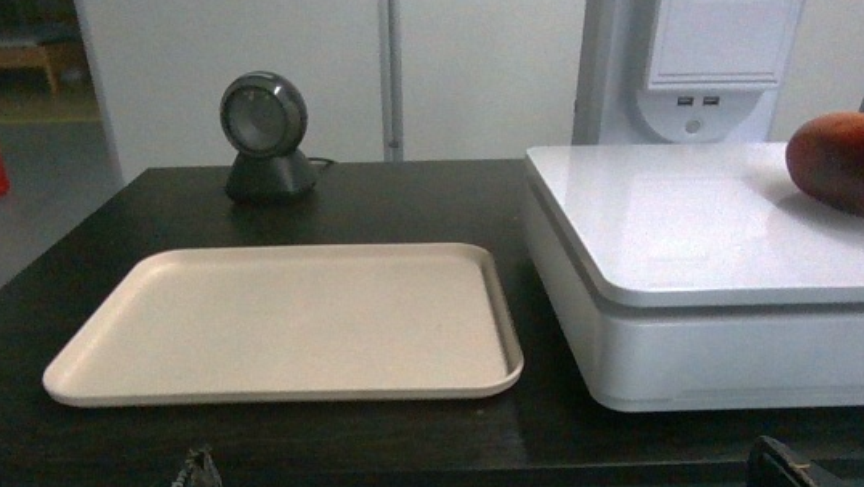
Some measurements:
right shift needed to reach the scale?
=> Yes.
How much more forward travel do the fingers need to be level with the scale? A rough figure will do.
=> The forward distance from the fingertips along the gripper's pointing direction to the scale is 0.22 m.
